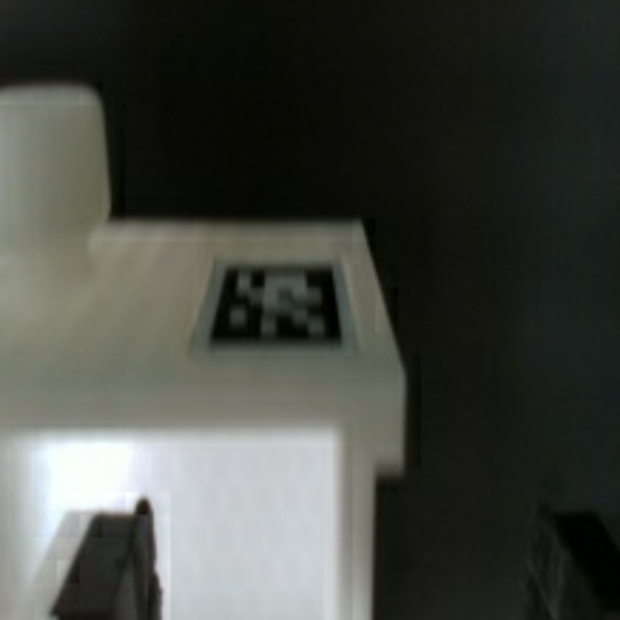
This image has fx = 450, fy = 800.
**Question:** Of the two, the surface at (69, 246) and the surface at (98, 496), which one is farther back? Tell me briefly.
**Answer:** The surface at (98, 496) lies farther out.

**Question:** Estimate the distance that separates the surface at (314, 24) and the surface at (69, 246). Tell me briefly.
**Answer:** I get 2.1 in.

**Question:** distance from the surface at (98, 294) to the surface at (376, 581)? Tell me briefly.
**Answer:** They're about 3.2 in apart.

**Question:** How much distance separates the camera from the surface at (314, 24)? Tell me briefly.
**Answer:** The camera is 3.7 in from the surface at (314, 24).

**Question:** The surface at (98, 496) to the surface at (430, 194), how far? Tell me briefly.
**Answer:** 3.6 in or so.

